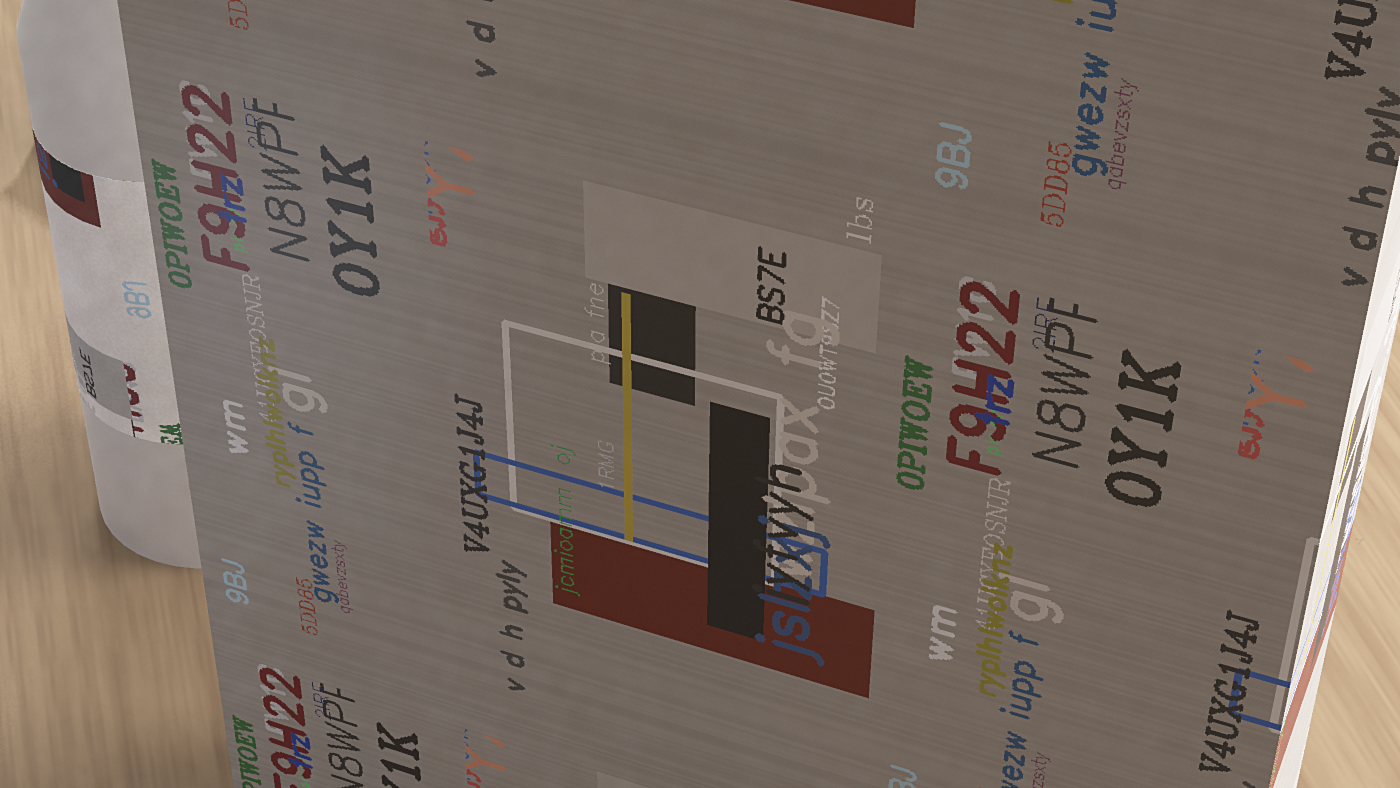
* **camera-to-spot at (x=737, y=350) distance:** 43.7 cm.
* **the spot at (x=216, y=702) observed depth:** 63.1 cm.
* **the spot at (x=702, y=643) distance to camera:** 48.1 cm.
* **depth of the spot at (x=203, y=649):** 64.4 cm.
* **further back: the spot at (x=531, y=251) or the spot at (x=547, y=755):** The spot at (x=547, y=755).
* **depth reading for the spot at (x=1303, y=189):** 37.7 cm.
